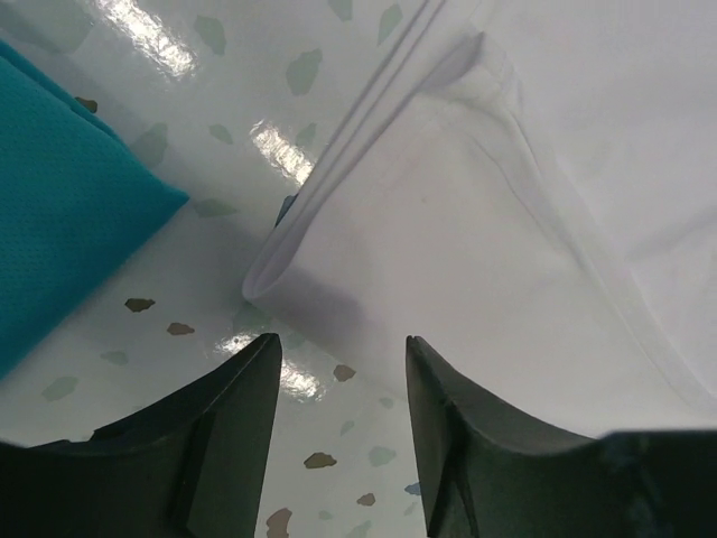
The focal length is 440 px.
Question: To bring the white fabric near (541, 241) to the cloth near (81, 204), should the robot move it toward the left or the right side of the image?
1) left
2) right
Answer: 1

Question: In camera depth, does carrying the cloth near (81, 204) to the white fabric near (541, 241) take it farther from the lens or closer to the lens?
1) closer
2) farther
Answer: 2

